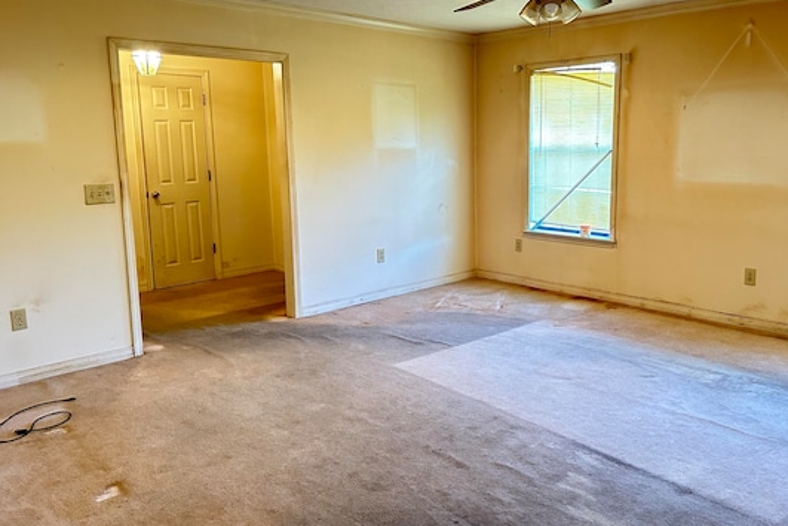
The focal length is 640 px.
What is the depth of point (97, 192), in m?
3.916
